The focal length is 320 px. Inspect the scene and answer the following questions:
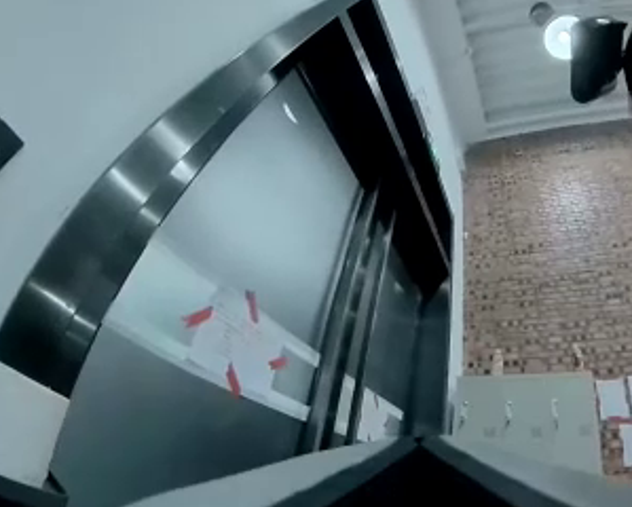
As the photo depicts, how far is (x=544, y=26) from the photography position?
114.05 inches

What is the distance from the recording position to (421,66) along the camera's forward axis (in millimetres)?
3141

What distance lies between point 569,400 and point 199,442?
77.94 inches

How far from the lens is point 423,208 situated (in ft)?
6.26

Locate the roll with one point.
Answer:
[17,417]

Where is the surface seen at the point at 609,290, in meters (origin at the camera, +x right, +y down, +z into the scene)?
(2.494, 0.272, 1.969)

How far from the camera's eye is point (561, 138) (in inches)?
140.77

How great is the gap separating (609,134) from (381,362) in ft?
15.13

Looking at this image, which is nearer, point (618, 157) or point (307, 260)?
point (307, 260)

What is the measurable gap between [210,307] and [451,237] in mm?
2266

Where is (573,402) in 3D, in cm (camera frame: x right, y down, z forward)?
(151.4, 91.2, 137.1)

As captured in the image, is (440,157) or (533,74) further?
(533,74)

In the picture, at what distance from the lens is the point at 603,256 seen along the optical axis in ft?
7.18

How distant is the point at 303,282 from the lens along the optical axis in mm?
1214

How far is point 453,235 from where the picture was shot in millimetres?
2640

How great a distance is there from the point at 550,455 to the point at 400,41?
3.47 metres

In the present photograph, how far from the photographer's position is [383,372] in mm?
1639

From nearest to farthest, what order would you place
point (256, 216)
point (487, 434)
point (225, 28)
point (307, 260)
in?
point (225, 28) → point (256, 216) → point (307, 260) → point (487, 434)
